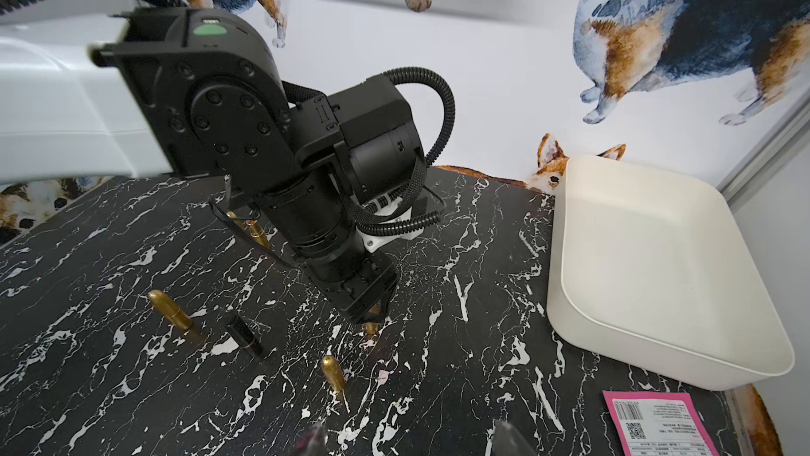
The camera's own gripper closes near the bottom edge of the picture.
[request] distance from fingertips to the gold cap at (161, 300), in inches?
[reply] ~16.4 inches
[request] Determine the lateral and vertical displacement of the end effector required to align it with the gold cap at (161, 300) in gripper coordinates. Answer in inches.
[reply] left 12.4 inches; down 4.3 inches
